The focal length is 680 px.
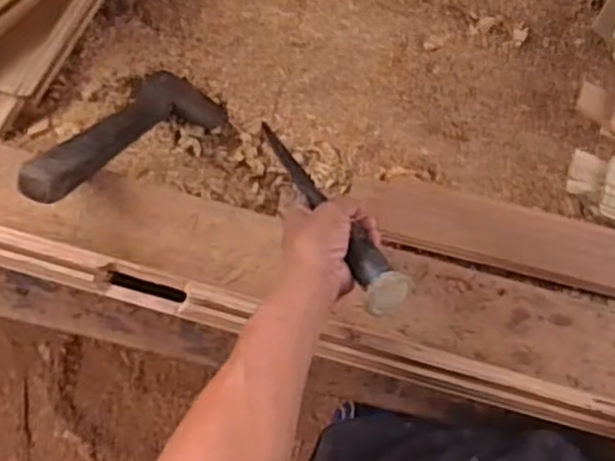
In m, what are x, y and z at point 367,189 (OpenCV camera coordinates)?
(0.085, -0.056, 0.905)

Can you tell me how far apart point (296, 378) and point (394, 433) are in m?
0.148

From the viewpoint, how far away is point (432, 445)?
0.603m

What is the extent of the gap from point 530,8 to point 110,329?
2.258 feet

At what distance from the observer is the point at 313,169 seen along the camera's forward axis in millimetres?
935

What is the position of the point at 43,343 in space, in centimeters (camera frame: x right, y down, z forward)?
(-48.0, 21.1, 142.1)

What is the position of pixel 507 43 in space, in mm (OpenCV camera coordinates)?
(289, -270, 930)

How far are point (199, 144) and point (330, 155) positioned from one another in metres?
0.181

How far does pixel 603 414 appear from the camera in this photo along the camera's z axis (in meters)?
0.637

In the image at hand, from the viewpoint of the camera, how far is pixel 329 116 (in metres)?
0.958

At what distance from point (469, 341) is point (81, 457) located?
3.016 ft

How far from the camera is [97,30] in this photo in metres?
0.971

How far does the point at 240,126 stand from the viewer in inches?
38.47

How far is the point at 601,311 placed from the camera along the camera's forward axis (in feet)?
2.489

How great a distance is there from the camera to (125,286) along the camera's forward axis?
699 mm

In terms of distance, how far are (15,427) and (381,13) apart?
104.2 centimetres

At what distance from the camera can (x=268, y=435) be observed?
505 mm

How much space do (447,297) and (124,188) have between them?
0.386 metres
